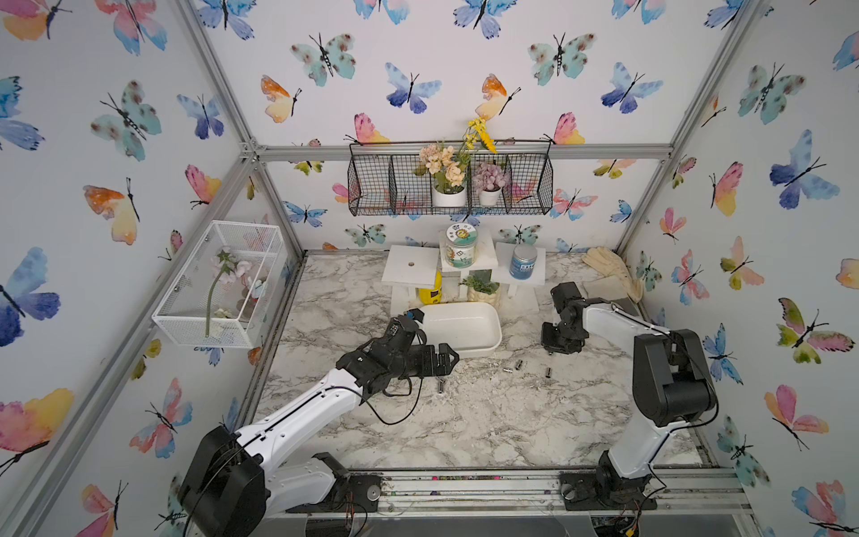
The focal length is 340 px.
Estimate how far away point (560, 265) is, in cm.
120.6
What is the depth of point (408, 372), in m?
0.683
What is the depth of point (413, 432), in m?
0.844
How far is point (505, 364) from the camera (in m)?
0.960
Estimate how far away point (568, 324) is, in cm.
74.8
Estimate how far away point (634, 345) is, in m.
0.531
